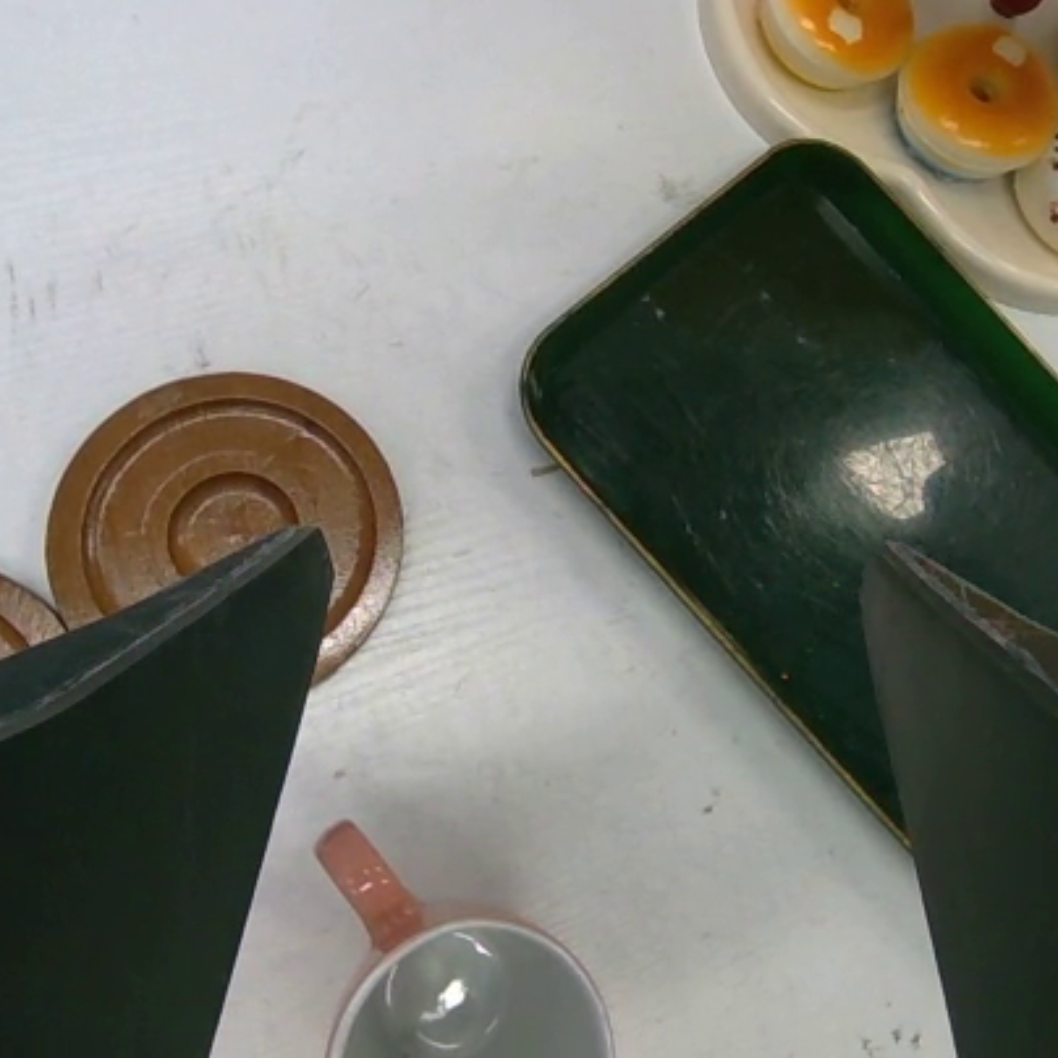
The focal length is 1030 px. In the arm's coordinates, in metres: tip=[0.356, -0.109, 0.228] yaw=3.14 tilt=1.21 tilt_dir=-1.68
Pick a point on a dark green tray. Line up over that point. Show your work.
Dark green tray: at (784, 391)
Where the gripper would land: (447, 676)
Error right in the picture ≈ 0.123 m
Error up in the picture ≈ 0.113 m
Picture right, in the arm's axes = (cos(yaw), sin(yaw)) = (cos(3.14), sin(3.14)) = (-1.000, 0.002)
Picture up, in the arm's axes = (-sin(yaw), cos(yaw)) = (-0.002, -1.000)
Move = error right × picture right + error up × picture up = 0.123 × (-1.000, 0.002) + 0.113 × (-0.002, -1.000) = (-0.123, -0.113) m
Target = tip + move = (0.356, -0.109) + (-0.123, -0.113) = (0.233, -0.222) m
Length of the move = √((-0.123)² + (-0.113)²) = 0.167 m
Lined up before moving (within 0.02 m)? 0.167 ≥ 0.02, so no
